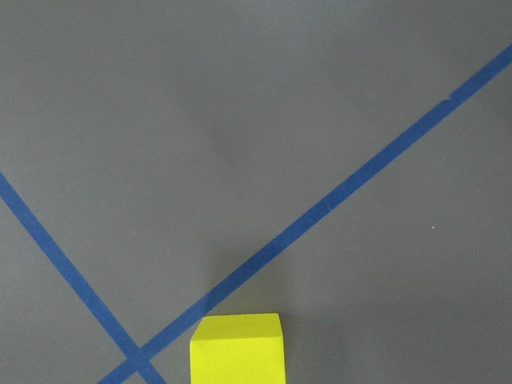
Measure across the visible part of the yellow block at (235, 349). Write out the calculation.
True size ≈ 5.1 cm
Opposite edges: (189, 351), (284, 348)
Apparent size = √((284 - 189)² + (351 - 348)²) = 95 px
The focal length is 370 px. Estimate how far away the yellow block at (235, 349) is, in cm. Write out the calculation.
Distance = focal length · true size / apparent size = 370 · 5.1 / 95 = 19.9 cm
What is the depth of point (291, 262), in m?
0.25
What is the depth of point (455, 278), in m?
0.24
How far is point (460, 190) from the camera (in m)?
0.25
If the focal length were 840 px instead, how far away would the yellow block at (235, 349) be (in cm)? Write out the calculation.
Distance = focal length · true size / apparent size = 840 · 5.1 / 95 = 45.1 cm
